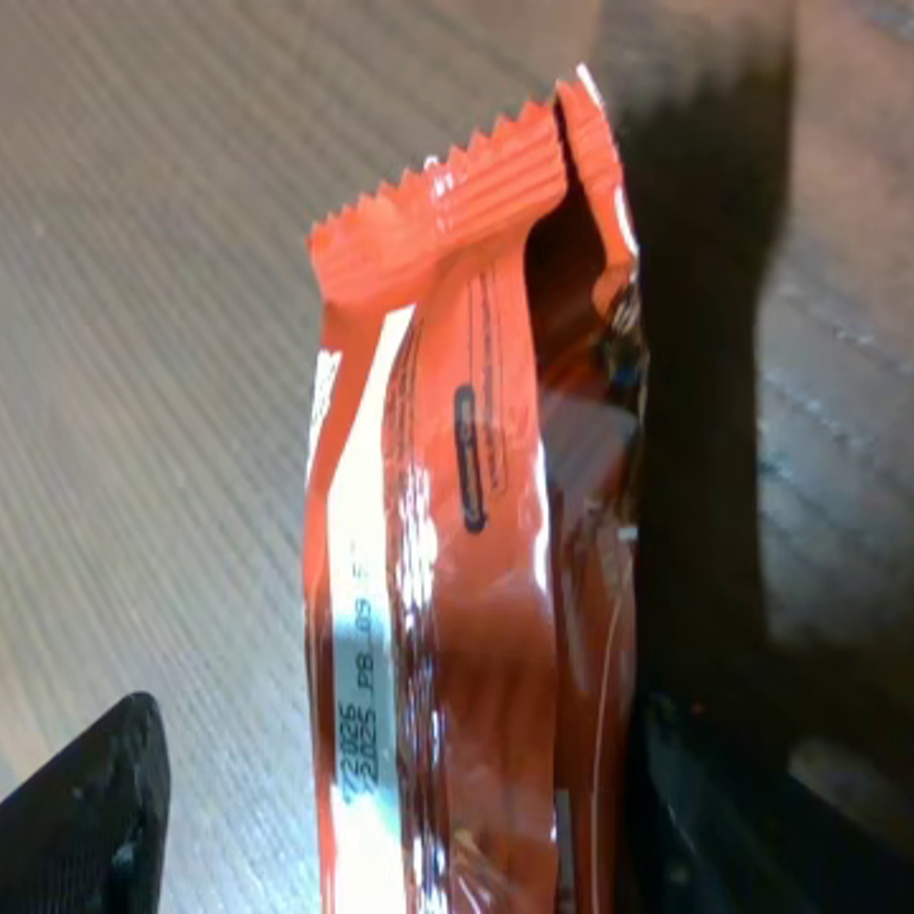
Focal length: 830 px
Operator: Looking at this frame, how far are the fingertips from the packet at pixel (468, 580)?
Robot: 2.9 cm
